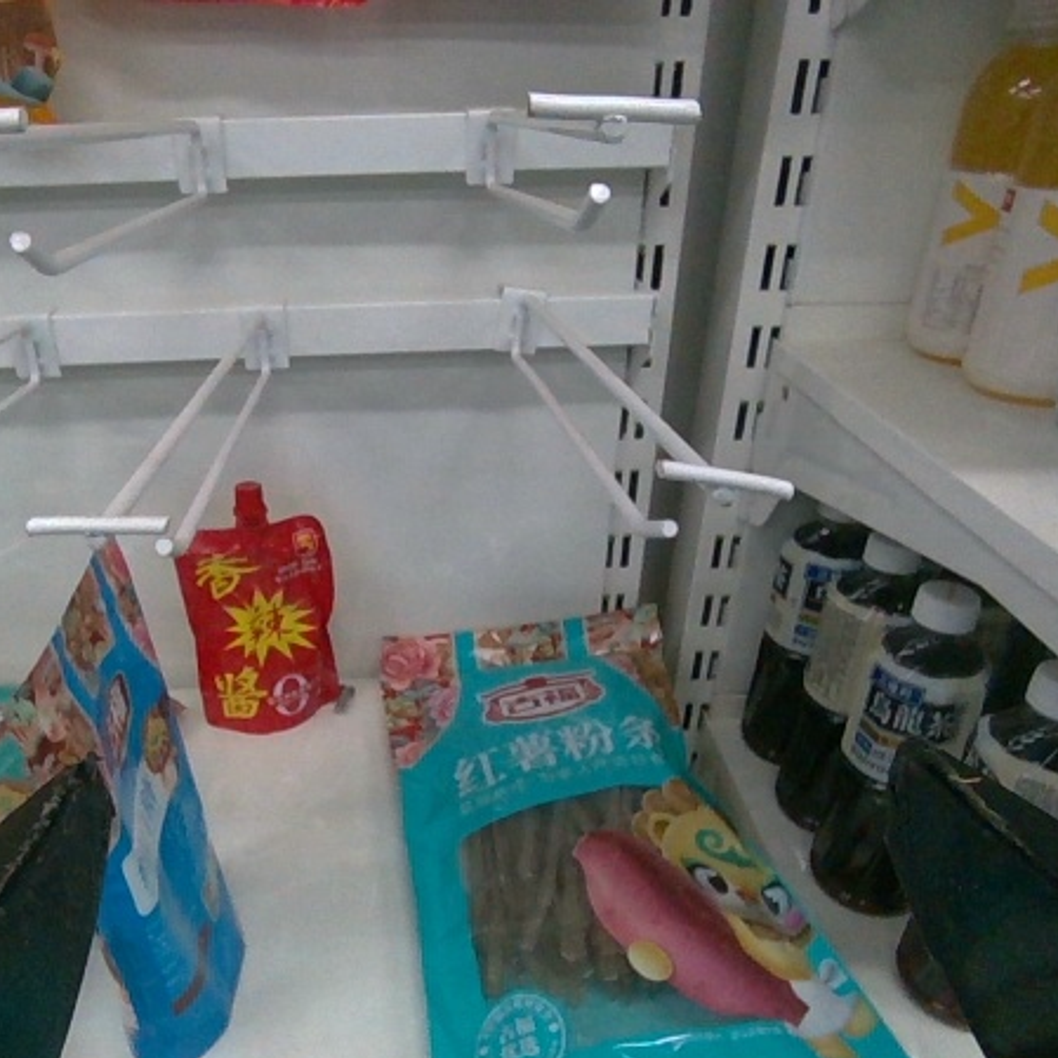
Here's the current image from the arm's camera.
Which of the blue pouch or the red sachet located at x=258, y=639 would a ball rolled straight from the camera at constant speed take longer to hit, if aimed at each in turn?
the red sachet
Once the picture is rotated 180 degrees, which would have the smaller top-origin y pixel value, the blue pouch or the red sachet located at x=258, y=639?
the blue pouch
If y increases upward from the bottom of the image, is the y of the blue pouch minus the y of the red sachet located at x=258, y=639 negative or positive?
negative
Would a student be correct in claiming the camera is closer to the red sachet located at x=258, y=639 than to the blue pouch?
no
